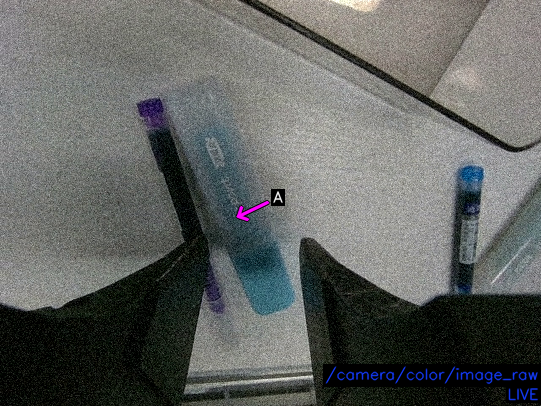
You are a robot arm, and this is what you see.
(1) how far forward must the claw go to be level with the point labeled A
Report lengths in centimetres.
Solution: The point labeled A is 0.7cm ahead.
